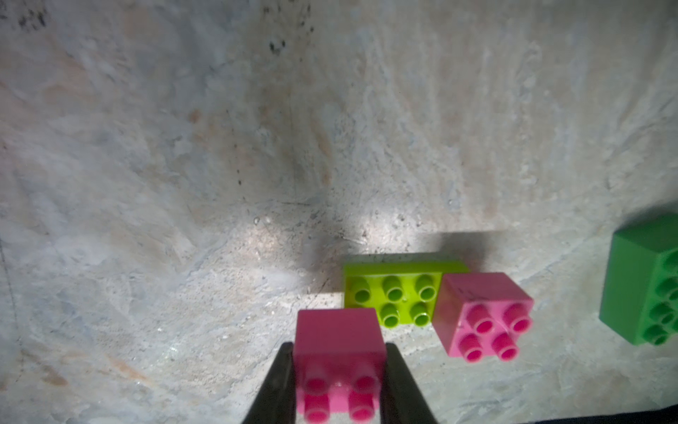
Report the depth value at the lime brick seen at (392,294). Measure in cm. 12.2cm
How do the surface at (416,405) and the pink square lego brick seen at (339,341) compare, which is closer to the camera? The surface at (416,405)
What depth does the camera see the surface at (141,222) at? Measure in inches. 4.2in
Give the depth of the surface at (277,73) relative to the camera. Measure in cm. 9.0cm
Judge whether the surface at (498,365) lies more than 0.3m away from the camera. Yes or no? No
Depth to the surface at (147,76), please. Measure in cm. 8.7cm
